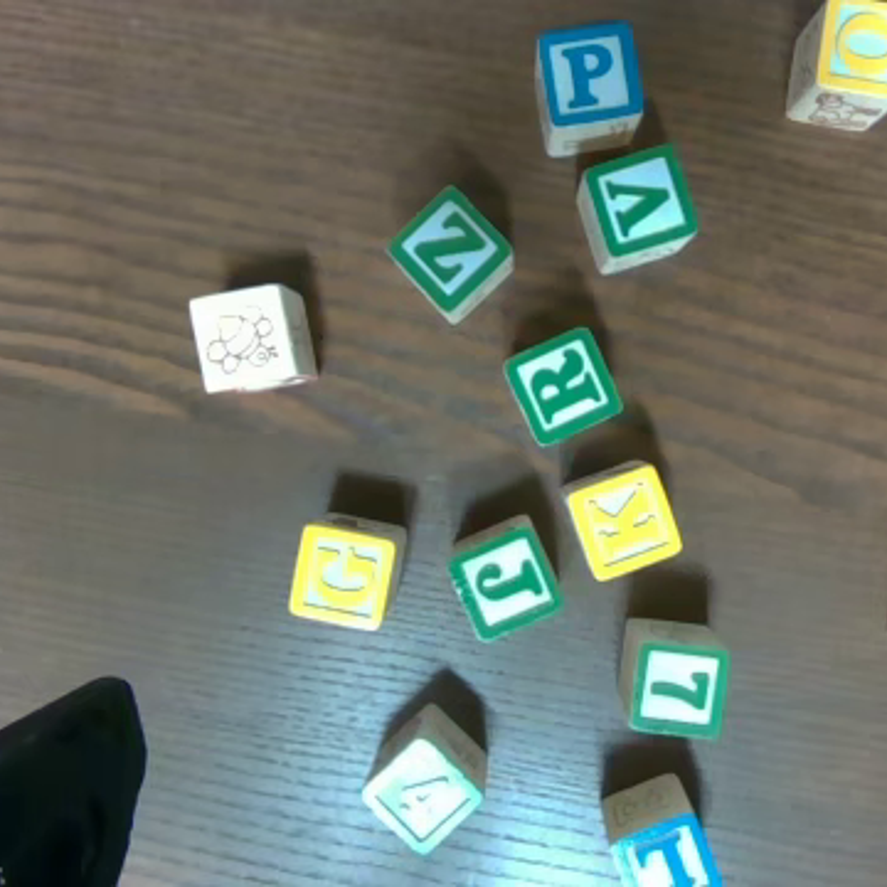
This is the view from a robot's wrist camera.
**Question:** Calculate the gripper-frame translation, excluding approach, that aligns the gripper with the green-framed cube near x=452, y=255.
**Answer:** 0.021 meters left / 0.015 meters up

**Question:** I need the approach-axis distance from the fingertips to the green-framed cube near x=452, y=255.
**Answer:** 0.182 meters

**Question:** Along the approach direction, how far must the gripper still advance to reach the yellow cube near x=617, y=501?
**Answer:** 0.151 meters

**Question:** Is the yellow cube near x=617, y=501 left or right of the gripper, and by how much?
**Answer:** 0.031 meters right

